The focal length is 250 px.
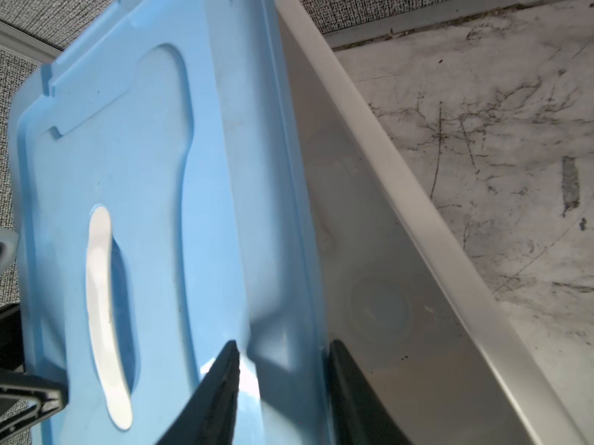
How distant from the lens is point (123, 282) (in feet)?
0.47

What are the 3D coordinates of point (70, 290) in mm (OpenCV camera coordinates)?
(-160, 45, 169)

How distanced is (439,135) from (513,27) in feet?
0.34

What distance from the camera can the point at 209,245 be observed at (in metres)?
0.11

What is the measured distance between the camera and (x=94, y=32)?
149 mm

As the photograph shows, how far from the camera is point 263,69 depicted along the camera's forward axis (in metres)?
0.09

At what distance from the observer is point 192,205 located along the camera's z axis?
118 mm

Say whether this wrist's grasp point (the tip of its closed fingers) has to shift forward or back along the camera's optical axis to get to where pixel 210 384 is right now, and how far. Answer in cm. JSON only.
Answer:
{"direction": "back", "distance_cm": 2.5}

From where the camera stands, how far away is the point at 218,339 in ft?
0.38

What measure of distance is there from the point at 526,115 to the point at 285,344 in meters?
0.28

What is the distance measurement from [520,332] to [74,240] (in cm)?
35.6

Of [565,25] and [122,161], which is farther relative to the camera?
[565,25]

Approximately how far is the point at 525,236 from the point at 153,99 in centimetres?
30.0

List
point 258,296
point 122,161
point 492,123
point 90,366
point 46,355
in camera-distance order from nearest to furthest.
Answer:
point 258,296
point 122,161
point 90,366
point 46,355
point 492,123

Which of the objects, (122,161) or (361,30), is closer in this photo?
(122,161)

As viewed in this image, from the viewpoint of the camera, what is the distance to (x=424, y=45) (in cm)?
27.2

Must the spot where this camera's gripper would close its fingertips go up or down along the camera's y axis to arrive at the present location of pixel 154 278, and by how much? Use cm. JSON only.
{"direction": "up", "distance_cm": 1.9}

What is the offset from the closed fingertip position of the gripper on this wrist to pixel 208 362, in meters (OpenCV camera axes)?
(-0.034, 0.013, 0.019)

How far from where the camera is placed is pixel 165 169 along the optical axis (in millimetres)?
125

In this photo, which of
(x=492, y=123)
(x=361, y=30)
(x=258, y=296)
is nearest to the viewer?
(x=258, y=296)

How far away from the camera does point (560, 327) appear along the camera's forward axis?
0.706ft

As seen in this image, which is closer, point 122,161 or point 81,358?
point 122,161

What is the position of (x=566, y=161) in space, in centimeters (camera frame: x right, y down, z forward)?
(22.1, -4.7, 21.7)

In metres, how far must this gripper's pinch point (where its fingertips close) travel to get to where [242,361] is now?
0.02

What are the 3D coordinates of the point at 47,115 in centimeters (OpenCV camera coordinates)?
(-19.3, -7.7, 17.9)

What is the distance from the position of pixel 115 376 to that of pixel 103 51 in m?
0.19

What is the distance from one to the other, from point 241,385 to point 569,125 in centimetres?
30.5
